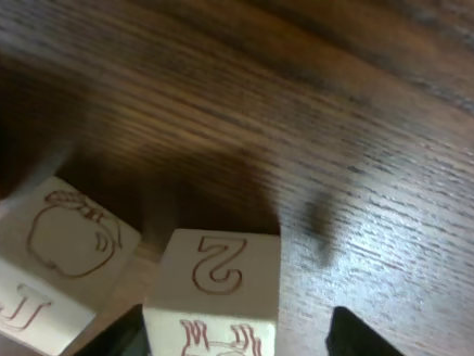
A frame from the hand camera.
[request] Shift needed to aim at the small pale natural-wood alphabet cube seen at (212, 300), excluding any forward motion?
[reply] 0.6 centimetres left and 1.5 centimetres up should do it.
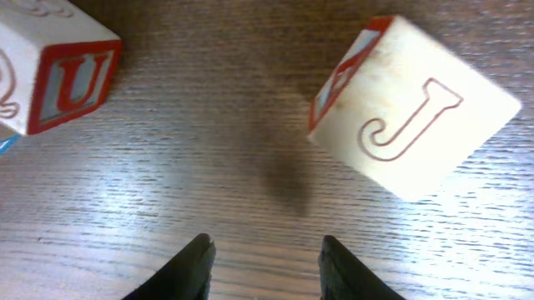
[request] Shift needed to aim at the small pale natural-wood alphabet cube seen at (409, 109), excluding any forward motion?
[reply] 2.9 centimetres right and 5.6 centimetres up should do it.
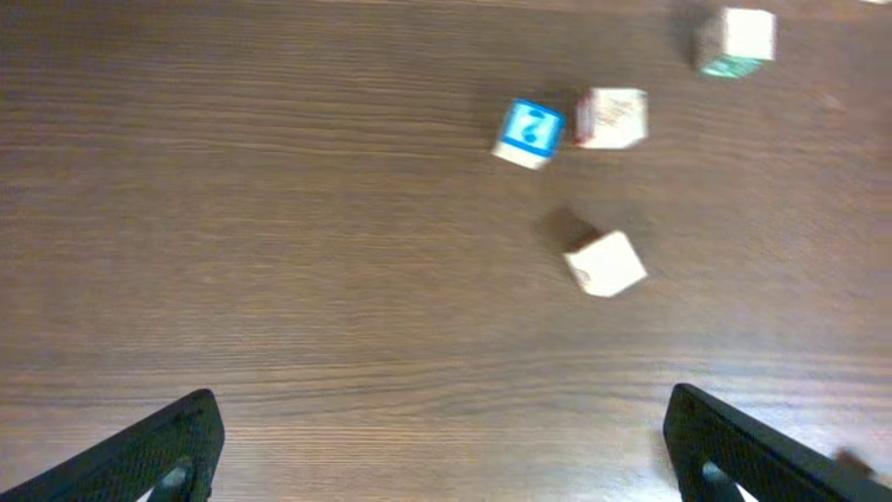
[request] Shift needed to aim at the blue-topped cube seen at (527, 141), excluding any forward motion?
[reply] 4.9 centimetres right and 1.2 centimetres up should do it.
